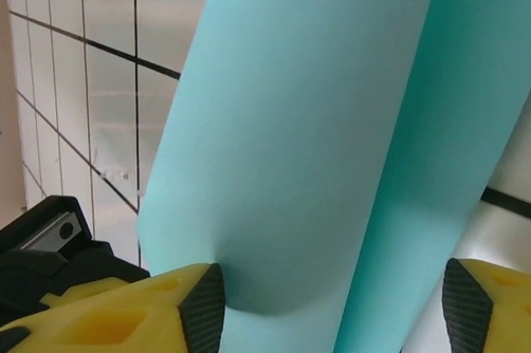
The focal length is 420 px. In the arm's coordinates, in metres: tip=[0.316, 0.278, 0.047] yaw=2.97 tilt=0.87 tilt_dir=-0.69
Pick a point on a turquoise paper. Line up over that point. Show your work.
Turquoise paper: pixel (269, 166)
Going straight down, the gripper lands at: (333, 283)
Gap right in the picture ≈ -0.003 m
Gap up in the picture ≈ 0.028 m
Picture right, in the arm's axes = (cos(yaw), sin(yaw)) = (cos(2.97), sin(2.97)) = (-0.985, 0.171)
Picture up, in the arm's axes = (-sin(yaw), cos(yaw)) = (-0.171, -0.985)
Move = gap right × picture right + gap up × picture up = -0.003 × (-0.985, 0.171) + 0.028 × (-0.171, -0.985) = (-0.002, -0.028) m
Target = tip + move = (0.316, 0.278) + (-0.002, -0.028) = (0.314, 0.250) m
Length of the move = √((-0.002)² + (-0.028)²) = 0.028 m
Lined up already (within 0.02 m)? 0.028 ≥ 0.02, so no
